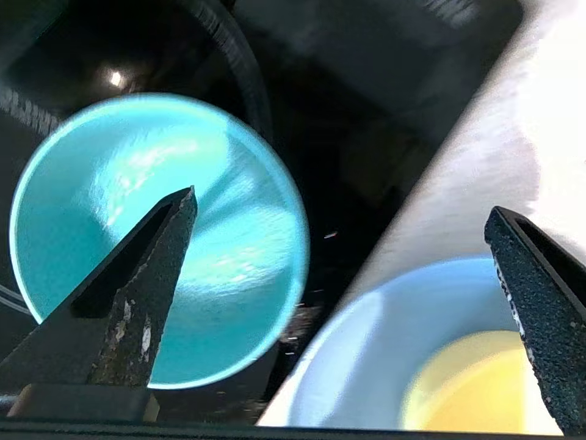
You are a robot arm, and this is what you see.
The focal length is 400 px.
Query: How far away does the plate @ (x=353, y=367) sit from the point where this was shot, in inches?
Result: 7.8
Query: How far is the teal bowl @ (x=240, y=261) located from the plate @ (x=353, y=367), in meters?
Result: 0.079
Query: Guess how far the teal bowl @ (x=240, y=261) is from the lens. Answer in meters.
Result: 0.185
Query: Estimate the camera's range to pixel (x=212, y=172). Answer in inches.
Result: 6.9
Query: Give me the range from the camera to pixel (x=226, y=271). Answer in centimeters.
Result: 18.7
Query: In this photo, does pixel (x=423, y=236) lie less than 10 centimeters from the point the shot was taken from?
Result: no
